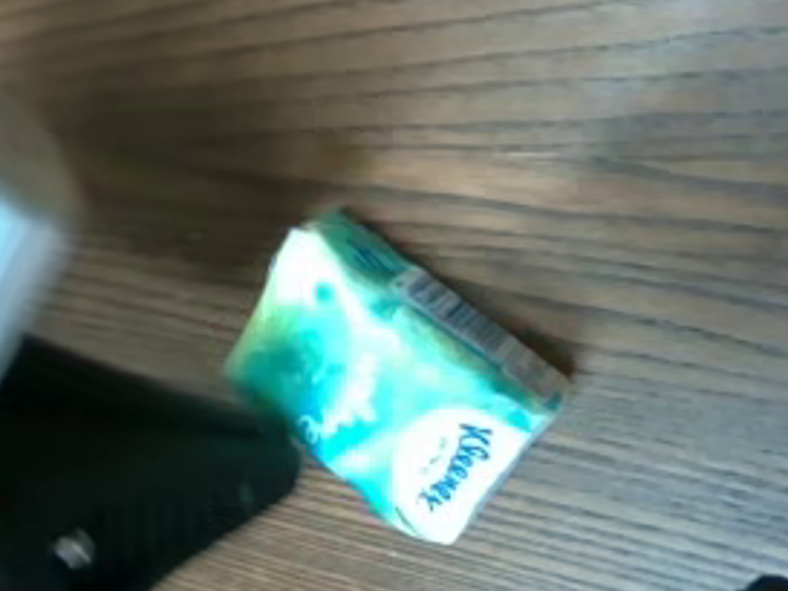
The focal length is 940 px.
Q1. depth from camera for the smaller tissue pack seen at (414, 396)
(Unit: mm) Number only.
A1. 218

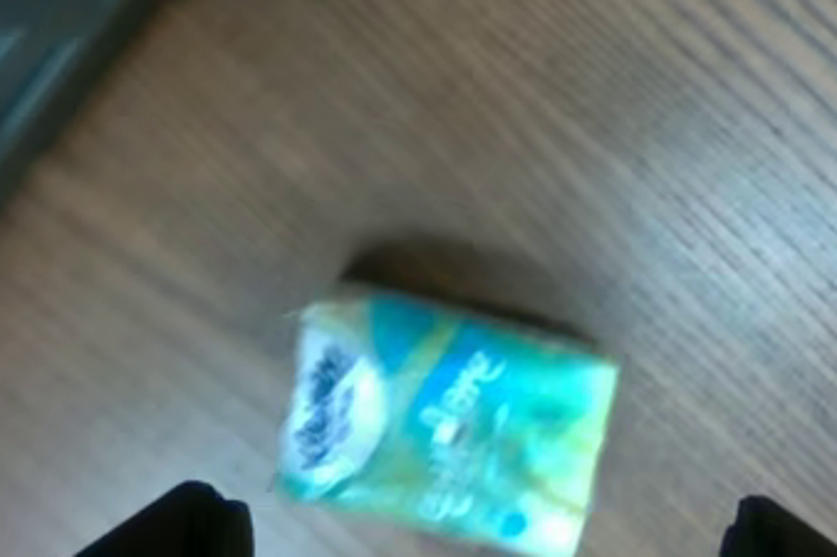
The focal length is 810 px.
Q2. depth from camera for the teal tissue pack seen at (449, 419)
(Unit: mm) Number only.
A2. 188

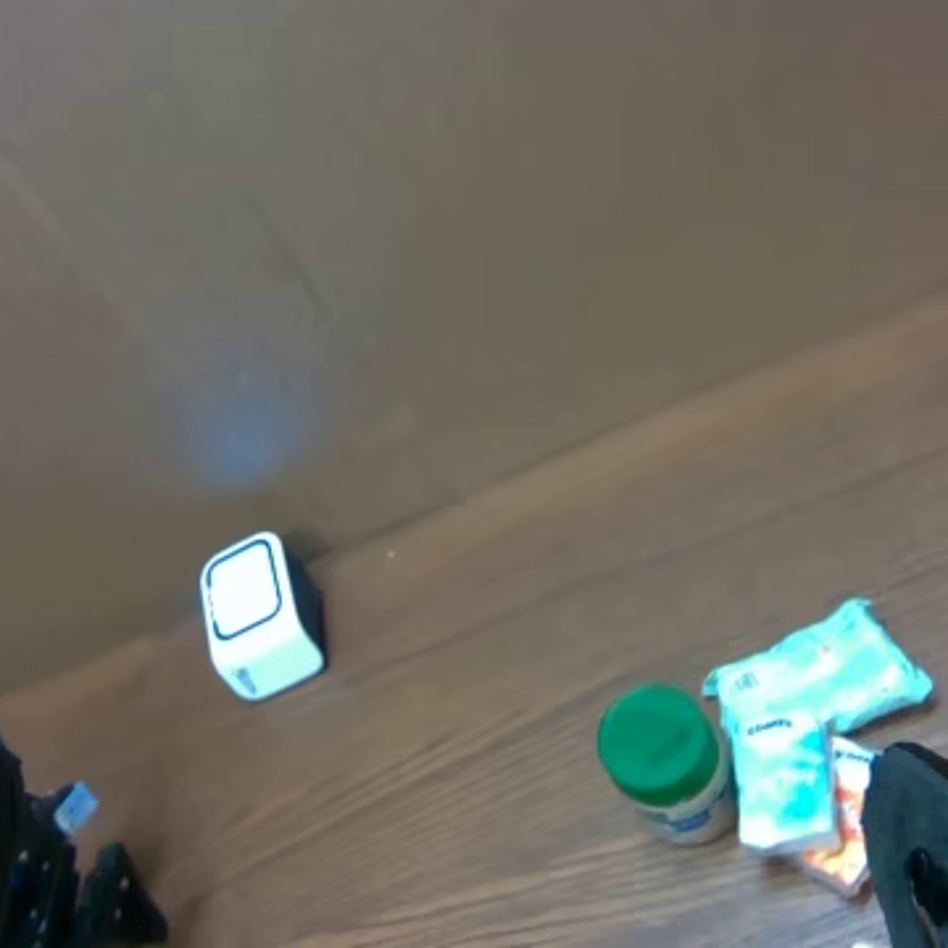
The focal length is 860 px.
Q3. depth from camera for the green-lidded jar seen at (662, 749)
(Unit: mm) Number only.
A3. 481

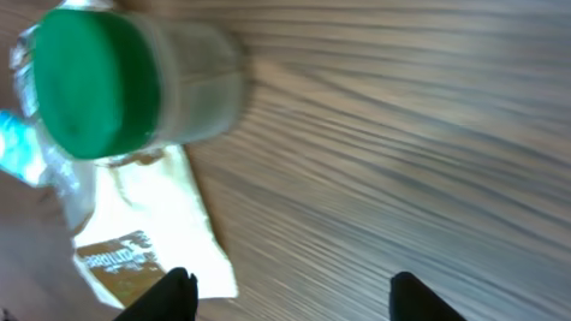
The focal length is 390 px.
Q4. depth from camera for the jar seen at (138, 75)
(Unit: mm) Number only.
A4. 157

